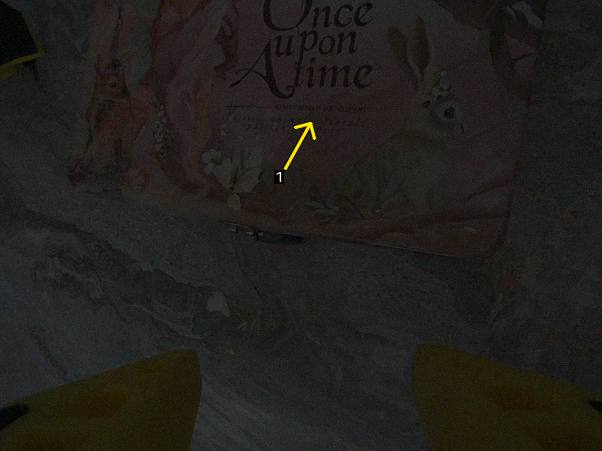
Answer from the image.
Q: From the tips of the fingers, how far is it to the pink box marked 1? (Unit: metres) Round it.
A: 0.11
